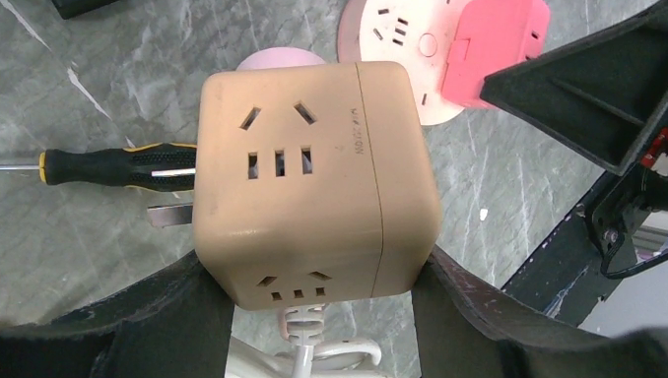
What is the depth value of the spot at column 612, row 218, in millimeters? 413 millimeters from the camera.
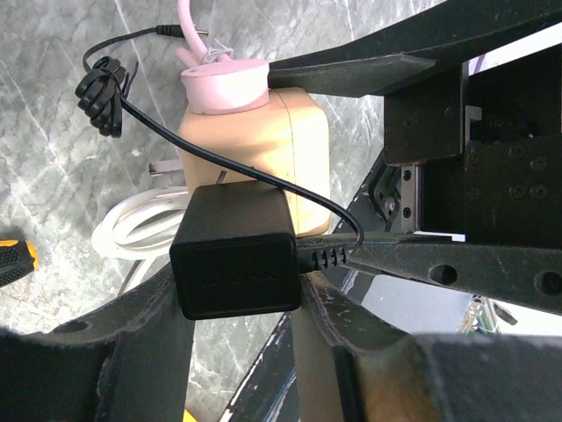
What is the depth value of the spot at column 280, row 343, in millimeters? 394 millimeters from the camera.
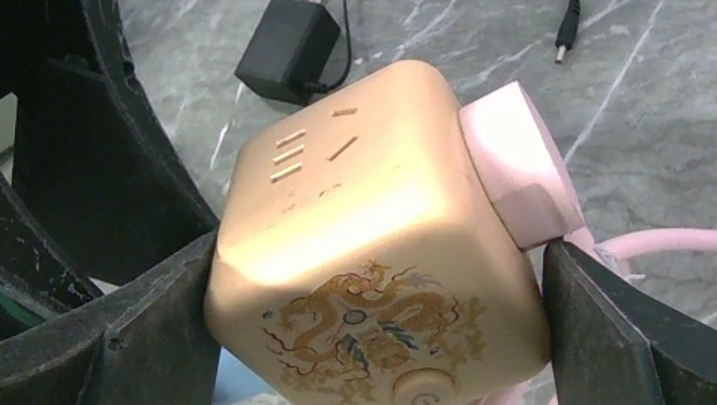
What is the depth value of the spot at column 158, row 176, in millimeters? 181 millimeters from the camera.
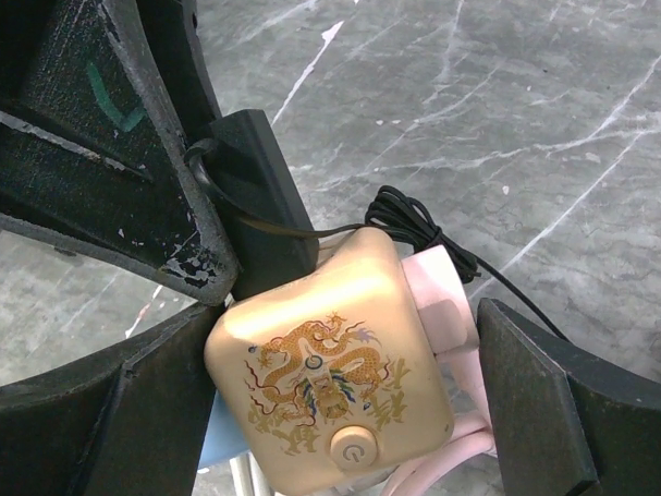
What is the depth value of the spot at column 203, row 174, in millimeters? 122 millimeters from the camera.
